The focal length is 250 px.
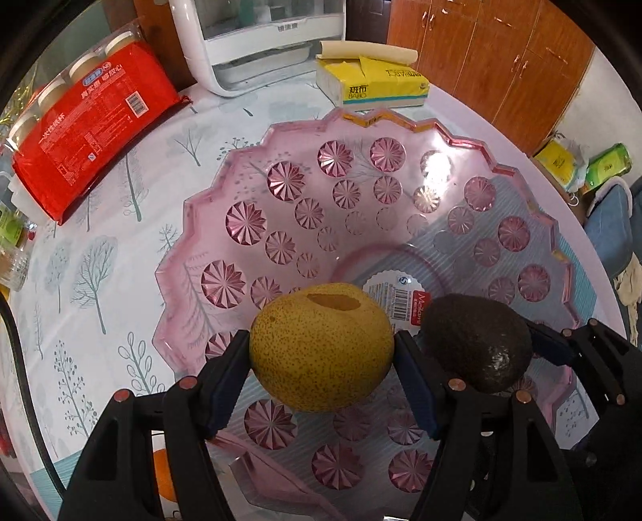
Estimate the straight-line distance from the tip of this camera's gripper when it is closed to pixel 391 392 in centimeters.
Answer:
6.5

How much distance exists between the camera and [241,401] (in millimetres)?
108

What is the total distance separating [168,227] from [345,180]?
0.562ft

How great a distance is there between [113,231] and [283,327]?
10.19 inches

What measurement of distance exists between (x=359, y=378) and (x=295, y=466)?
2.29 inches

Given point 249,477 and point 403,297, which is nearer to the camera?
point 249,477

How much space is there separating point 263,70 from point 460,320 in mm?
410

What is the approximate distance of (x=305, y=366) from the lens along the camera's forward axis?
0.09 metres

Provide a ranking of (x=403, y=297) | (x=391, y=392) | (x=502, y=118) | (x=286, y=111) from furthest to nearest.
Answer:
(x=502, y=118) > (x=286, y=111) > (x=403, y=297) > (x=391, y=392)

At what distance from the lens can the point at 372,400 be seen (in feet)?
0.45

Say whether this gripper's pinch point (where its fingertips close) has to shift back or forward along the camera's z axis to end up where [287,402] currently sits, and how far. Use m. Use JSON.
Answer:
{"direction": "back", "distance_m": 0.038}

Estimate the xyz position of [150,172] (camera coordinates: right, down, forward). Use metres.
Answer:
(-0.212, -0.125, 0.238)

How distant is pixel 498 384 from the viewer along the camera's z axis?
0.317 feet

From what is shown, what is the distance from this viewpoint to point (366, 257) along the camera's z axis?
0.612 ft

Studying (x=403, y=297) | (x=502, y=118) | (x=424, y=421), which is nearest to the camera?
(x=424, y=421)

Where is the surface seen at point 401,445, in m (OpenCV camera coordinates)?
(0.047, 0.100, 0.110)

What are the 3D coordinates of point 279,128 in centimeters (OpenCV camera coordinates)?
(-2.8, -10.0, 15.1)

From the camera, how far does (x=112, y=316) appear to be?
17.1cm

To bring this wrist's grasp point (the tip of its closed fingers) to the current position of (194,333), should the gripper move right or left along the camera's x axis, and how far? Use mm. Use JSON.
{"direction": "left", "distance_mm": 63}

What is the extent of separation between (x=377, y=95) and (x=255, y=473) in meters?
0.37

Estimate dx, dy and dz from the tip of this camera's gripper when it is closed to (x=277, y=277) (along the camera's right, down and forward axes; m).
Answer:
(-0.028, -0.031, 0.031)

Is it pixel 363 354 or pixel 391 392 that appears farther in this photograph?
pixel 391 392

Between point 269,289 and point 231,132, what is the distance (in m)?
0.22

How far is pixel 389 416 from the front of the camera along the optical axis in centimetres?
12.8

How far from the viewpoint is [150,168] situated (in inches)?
9.51

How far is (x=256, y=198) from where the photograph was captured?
0.509 ft

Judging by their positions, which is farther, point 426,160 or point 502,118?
point 502,118
